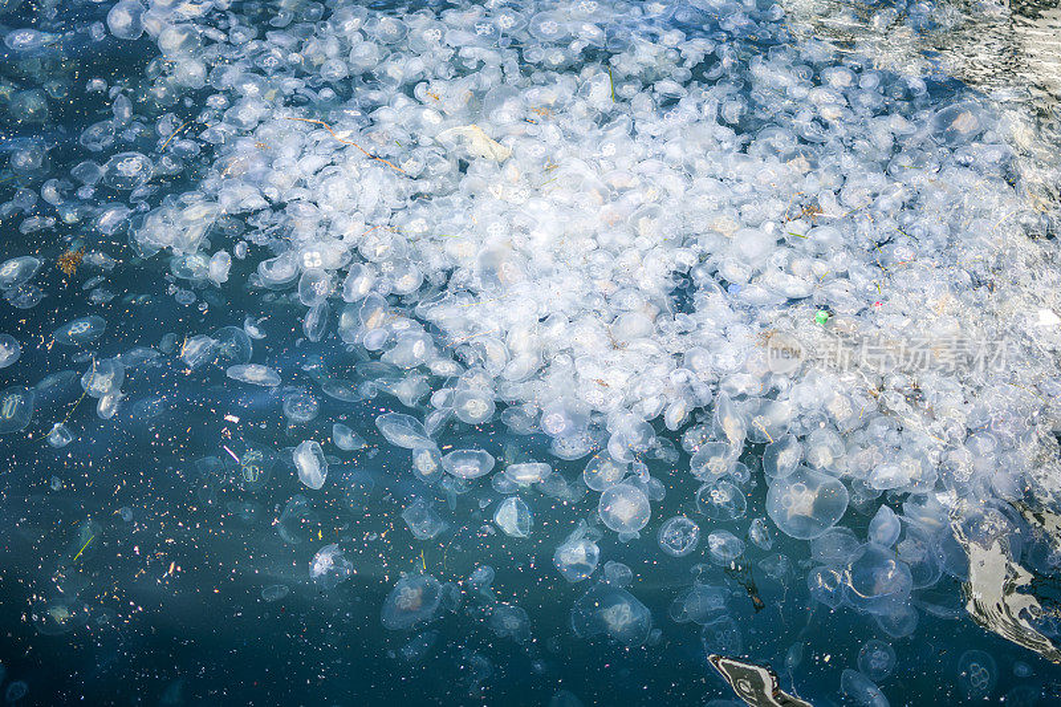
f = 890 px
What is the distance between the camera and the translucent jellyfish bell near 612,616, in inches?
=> 82.8 inches.
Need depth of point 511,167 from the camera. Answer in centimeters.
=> 245.4 centimeters.
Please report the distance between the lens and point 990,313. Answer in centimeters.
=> 229.5 centimeters.
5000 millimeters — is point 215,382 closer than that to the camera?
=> Yes.
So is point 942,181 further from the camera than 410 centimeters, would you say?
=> No.
